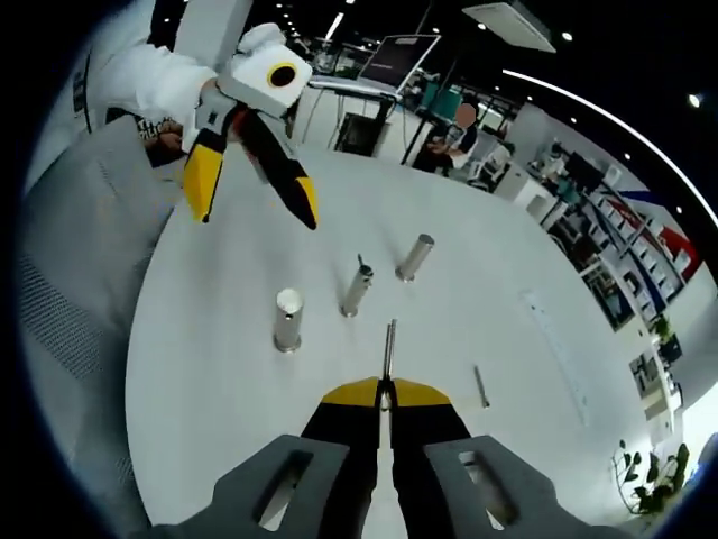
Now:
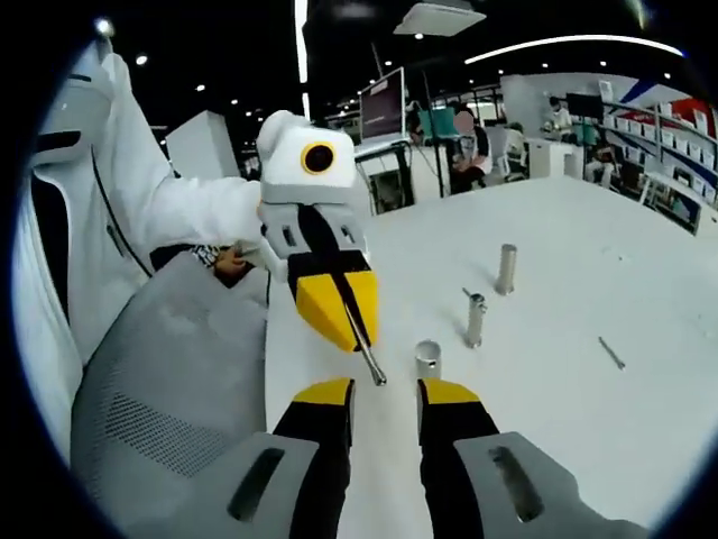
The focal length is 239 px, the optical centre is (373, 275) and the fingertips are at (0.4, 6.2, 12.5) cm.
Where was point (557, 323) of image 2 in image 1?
[436, 333]
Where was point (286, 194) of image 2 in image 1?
[238, 91]
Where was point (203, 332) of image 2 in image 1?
[115, 202]
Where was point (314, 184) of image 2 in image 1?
[266, 94]
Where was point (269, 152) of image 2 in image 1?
[247, 53]
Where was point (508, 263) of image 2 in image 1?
[419, 253]
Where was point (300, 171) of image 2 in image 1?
[262, 79]
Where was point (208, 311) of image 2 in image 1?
[126, 182]
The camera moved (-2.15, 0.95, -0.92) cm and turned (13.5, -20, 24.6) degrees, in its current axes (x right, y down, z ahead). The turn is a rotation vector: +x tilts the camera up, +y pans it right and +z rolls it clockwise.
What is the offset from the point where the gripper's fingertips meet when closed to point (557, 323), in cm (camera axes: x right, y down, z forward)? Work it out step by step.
Match in image 1: (436, 333)
Lens distortion: too large to triangulate
Estimated depth ≈ 21.3 cm
Right of the camera ≈ 21.3 cm
Down from the camera ≈ 5.7 cm
Offset = (right, down, depth) − fingertips = (21.3, 5.7, 21.3) − (0.4, 6.2, 12.5) = (20.9, -0.5, 8.8) cm
Between the fingers? no
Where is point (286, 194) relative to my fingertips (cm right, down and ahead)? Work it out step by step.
Match in image 1: (238, 91)
Lens distortion: too large to triangulate
Estimated depth ≈ 17.1 cm
Right of the camera ≈ -6.8 cm
Down from the camera ≈ -6.3 cm
Offset = (right, down, depth) − fingertips = (-6.8, -6.3, 17.1) − (0.4, 6.2, 12.5) = (-7.2, -12.5, 4.6) cm
Between the fingers? no
